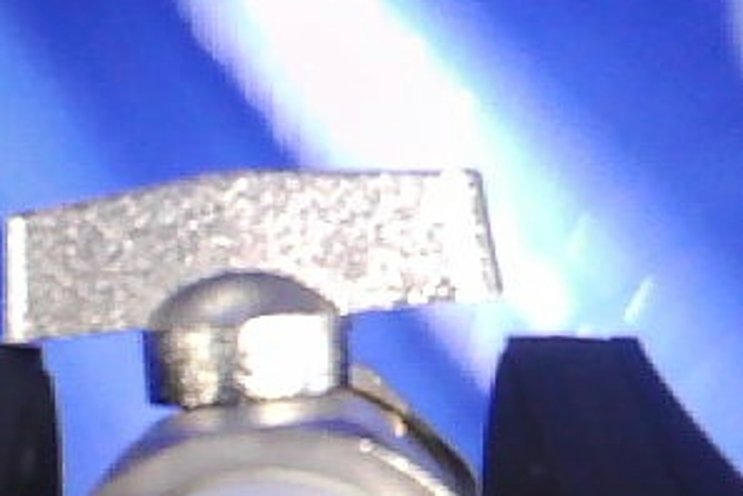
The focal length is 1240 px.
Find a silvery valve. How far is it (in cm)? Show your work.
Location: (238, 271)
Opposite edges: (3, 309), (494, 263)
Span in the image = √((494 - 3)² + (309 - 263)²) = 493 px
True span ≈ 4.6 cm
Depth = focal length × true span / span in the image = 1240 × 4.6 / 493 = 11.6 cm
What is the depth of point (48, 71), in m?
0.358
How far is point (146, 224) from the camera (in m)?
0.115
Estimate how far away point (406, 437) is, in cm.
10.3
